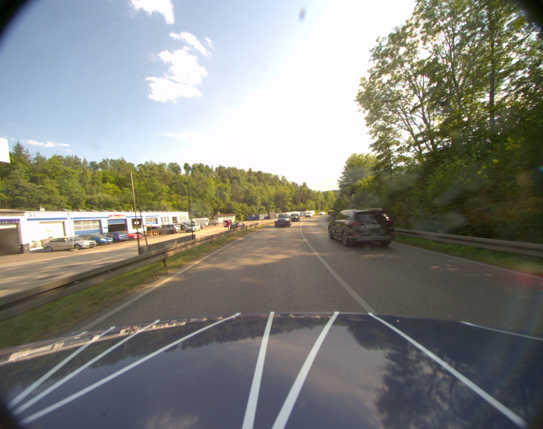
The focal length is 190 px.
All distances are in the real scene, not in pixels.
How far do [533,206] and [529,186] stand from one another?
3.55ft

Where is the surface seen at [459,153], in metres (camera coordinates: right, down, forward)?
(11.55, -3.87, 11.77)

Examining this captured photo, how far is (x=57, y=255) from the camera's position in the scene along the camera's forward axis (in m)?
17.4

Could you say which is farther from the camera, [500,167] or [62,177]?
[62,177]

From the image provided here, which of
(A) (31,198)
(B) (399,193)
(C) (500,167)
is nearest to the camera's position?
(C) (500,167)

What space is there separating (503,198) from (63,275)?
19479 mm

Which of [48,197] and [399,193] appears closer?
[399,193]

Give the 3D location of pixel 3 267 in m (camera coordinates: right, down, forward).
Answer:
(-18.53, 3.52, 13.13)

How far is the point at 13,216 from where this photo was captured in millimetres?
18376

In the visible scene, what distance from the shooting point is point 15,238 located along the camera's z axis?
63.3ft

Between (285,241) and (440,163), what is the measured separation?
11044 mm

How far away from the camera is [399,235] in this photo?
19.9ft

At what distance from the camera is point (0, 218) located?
17445mm

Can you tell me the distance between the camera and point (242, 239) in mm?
13264

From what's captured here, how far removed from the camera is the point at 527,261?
473 cm

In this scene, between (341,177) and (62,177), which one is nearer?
(341,177)

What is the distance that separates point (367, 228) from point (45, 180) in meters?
87.4

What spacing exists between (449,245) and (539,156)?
381 cm

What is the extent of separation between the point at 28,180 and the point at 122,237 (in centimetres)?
6489

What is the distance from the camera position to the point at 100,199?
6309 cm

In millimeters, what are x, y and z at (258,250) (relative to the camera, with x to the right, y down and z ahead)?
(-657, 1624, 9075)

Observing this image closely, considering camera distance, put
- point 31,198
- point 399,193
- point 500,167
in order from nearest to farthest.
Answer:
1. point 500,167
2. point 399,193
3. point 31,198

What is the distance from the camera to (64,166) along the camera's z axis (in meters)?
66.8
